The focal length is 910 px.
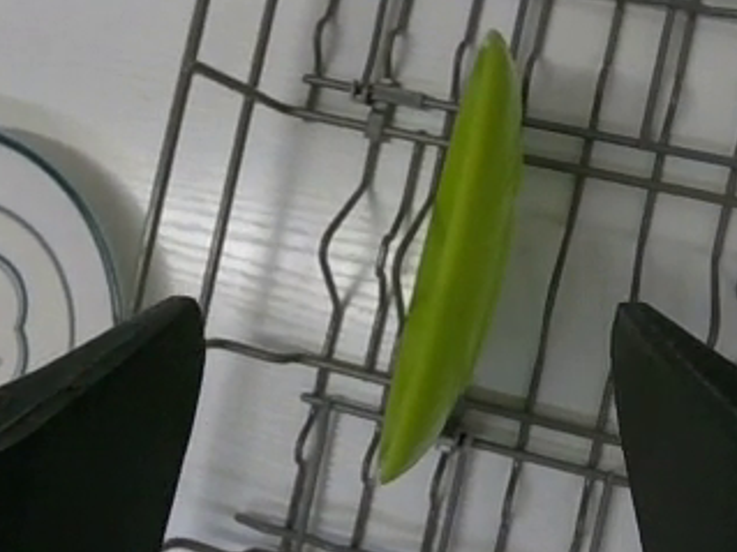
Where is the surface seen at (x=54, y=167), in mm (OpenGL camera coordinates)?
(-141, 49, -416)

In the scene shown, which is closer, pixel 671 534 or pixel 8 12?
pixel 671 534

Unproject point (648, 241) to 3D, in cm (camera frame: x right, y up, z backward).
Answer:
(11.2, 1.4, -35.7)

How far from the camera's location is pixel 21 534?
0.303 ft

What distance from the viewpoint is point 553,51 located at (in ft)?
1.19

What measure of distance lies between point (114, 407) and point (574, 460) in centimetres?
28.0

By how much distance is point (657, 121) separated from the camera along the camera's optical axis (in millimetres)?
355

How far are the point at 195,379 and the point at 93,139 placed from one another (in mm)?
290

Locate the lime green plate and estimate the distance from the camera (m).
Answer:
(465,236), 0.240 m

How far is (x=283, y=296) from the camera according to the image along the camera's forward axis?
0.39 meters

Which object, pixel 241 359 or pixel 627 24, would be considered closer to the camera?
pixel 627 24

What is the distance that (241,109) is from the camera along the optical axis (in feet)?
1.19

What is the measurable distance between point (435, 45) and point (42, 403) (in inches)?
11.90

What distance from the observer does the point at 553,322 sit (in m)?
0.37

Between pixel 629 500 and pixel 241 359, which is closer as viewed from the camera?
pixel 629 500

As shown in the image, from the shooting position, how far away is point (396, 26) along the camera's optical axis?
375 millimetres

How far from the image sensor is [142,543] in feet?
0.42

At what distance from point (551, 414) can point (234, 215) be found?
158 millimetres
